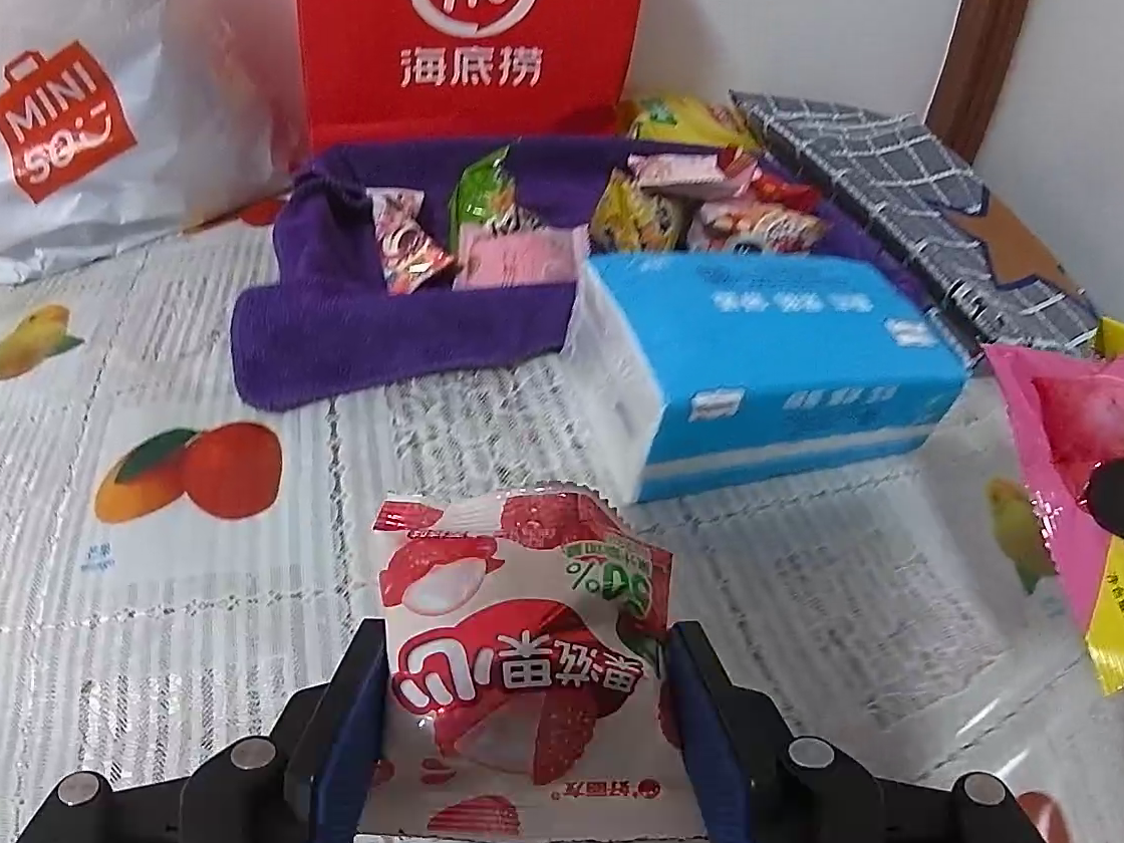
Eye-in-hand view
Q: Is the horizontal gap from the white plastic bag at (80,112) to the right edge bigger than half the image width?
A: Yes
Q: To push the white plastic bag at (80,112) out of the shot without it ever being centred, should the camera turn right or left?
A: Right
